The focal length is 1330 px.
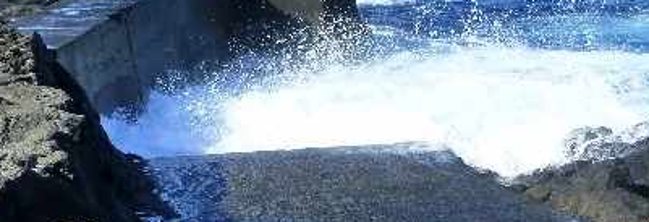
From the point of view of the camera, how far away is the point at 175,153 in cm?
1271

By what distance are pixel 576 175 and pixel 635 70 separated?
23.1 feet

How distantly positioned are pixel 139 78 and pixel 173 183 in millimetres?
4491

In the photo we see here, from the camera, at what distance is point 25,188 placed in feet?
21.0

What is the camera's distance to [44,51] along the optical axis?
1076 centimetres

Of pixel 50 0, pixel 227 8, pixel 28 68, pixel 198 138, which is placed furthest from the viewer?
pixel 227 8

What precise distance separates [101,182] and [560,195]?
3248mm

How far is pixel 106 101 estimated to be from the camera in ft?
42.3

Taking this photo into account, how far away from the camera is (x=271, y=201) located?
9375 millimetres

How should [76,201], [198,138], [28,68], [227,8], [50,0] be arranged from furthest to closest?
[227,8] → [50,0] → [198,138] → [28,68] → [76,201]

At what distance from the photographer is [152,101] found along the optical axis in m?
14.4

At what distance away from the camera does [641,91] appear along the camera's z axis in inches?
582

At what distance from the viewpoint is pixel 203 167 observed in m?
10.5

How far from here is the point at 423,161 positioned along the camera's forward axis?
10.7 metres

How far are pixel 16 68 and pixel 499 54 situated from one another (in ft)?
32.5

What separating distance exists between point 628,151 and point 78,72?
5.05 m

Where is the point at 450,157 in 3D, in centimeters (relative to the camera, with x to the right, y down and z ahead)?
(104, 39, 1089)

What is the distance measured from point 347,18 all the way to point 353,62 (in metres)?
2.64

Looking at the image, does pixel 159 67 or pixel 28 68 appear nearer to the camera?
pixel 28 68

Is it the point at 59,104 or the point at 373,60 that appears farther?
the point at 373,60

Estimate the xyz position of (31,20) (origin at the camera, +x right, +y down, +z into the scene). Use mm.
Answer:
(-2990, -924, 13856)

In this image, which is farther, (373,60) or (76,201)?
(373,60)

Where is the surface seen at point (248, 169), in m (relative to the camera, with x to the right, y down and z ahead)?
(-0.59, 0.45, 10.34)
